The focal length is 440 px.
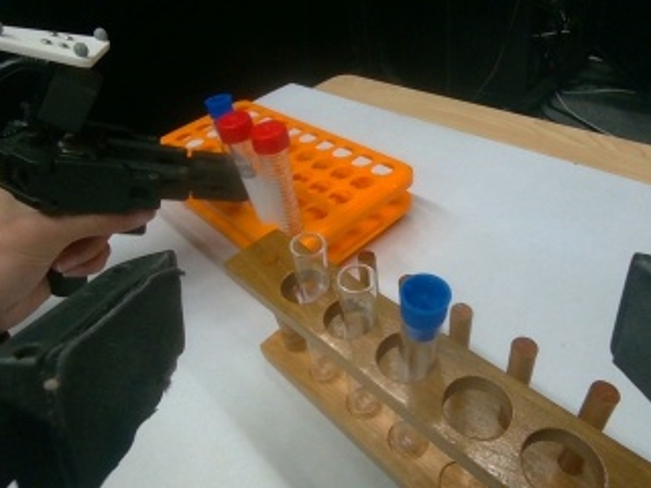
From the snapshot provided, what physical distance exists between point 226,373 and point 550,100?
1.834 meters

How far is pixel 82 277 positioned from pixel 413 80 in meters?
1.464

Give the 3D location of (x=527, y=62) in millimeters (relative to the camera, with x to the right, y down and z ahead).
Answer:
(694, -624, 1467)

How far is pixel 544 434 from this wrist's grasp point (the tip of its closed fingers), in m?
0.079

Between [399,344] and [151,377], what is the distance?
11.7 centimetres

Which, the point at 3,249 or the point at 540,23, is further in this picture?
the point at 540,23

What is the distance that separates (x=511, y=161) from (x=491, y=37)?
3.827 feet

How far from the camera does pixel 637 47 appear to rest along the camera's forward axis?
1.414 metres

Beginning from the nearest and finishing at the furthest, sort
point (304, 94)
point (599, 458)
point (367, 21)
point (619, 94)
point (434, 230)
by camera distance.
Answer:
point (599, 458) < point (434, 230) < point (304, 94) < point (367, 21) < point (619, 94)

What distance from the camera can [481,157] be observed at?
0.406 meters

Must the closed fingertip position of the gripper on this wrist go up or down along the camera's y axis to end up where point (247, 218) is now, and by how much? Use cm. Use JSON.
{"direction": "up", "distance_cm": 2.6}

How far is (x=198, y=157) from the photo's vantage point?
298 mm

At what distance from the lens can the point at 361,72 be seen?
1577 mm

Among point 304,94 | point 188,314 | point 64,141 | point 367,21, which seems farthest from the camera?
point 367,21

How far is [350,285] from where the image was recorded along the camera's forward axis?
17.2cm

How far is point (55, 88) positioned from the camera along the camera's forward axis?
23.1cm

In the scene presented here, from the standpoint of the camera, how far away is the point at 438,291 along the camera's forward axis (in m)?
0.140

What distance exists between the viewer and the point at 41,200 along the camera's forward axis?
0.795ft

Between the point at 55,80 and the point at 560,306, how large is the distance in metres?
0.311

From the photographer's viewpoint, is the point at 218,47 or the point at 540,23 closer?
the point at 218,47

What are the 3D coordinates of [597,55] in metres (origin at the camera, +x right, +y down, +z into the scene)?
(1.123, -0.778, 1.751)

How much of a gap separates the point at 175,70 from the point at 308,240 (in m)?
1.046

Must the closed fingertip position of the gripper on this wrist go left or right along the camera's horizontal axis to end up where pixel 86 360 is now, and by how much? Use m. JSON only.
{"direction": "left", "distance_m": 0.047}

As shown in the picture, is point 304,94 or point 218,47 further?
point 218,47

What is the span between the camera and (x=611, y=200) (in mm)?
331

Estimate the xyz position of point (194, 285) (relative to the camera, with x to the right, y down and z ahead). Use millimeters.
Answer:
(-99, 32, 342)

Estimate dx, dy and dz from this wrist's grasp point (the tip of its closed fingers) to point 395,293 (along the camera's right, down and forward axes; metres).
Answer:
(0.033, 0.026, 0.189)
